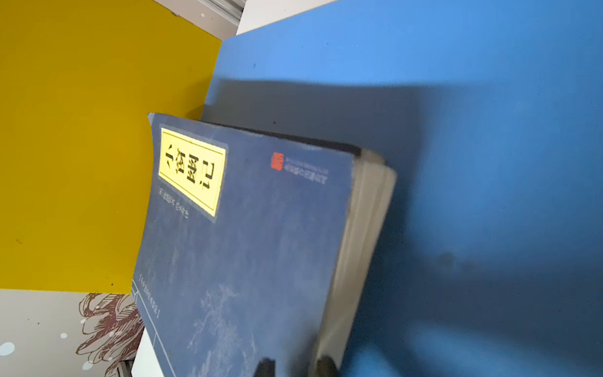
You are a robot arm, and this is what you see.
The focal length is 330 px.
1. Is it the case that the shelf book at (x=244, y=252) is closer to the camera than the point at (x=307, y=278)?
No.
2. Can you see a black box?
No.
